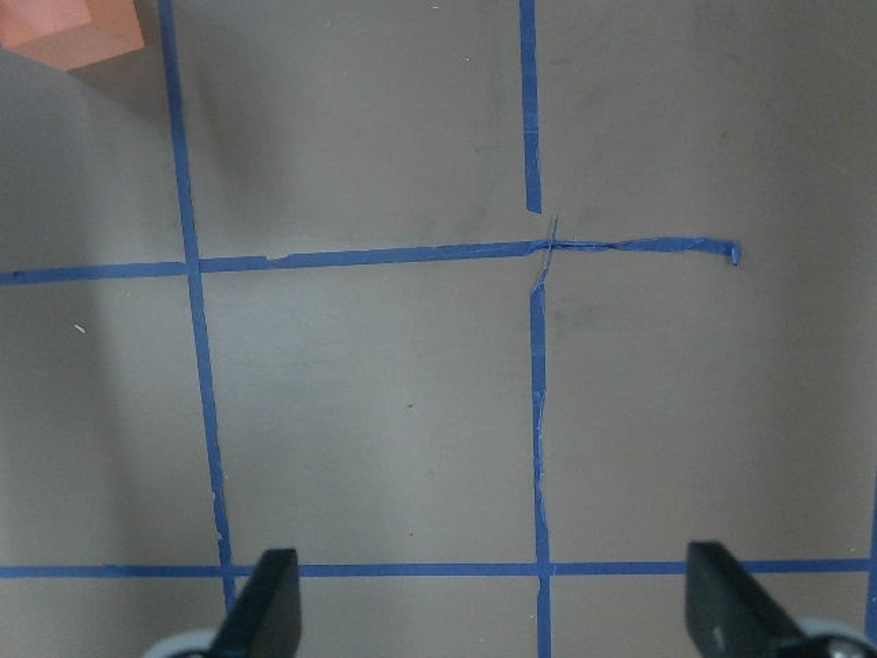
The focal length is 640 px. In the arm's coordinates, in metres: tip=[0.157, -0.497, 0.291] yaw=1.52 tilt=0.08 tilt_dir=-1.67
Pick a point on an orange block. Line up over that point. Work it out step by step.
Orange block: at (69, 34)
Where the gripper would land: (495, 371)
Error right in the image ≈ -0.250 m
Error up in the image ≈ 0.219 m
Image right, in the arm's axes = (cos(yaw), sin(yaw)) = (cos(1.52), sin(1.52)) = (0.051, 0.999)
Image up, in the arm's axes = (-sin(yaw), cos(yaw)) = (-0.999, 0.051)
Move = error right × image right + error up × image up = -0.250 × (0.051, 0.999) + 0.219 × (-0.999, 0.051) = (-0.232, -0.239) m
Target = tip + move = (0.157, -0.497) + (-0.232, -0.239) = (-0.075, -0.736) m
Length of the move = √((-0.232)² + (-0.239)²) = 0.333 m
Lined up already (within 0.02 m)? 0.333 ≥ 0.02, so no
